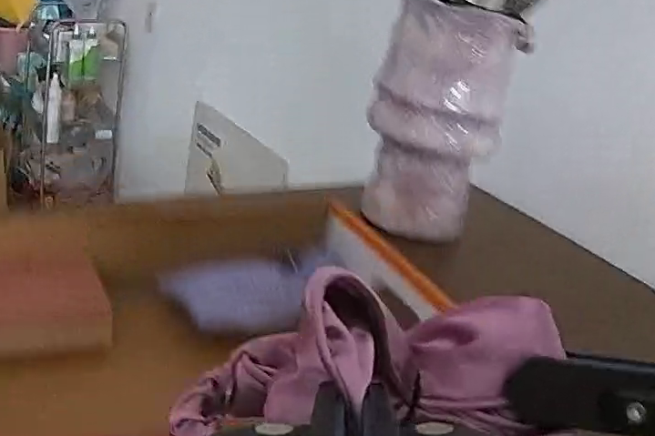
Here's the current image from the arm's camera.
toward the flower vase @ 442,78, the camera-relative depth direction for the purple satin cloth @ 346,333: farther
Vertical direction in the photo, the purple satin cloth @ 346,333 to the flower vase @ 442,78: up.
To reach the horizontal middle of the picture, the flower vase @ 442,78 must slide left.
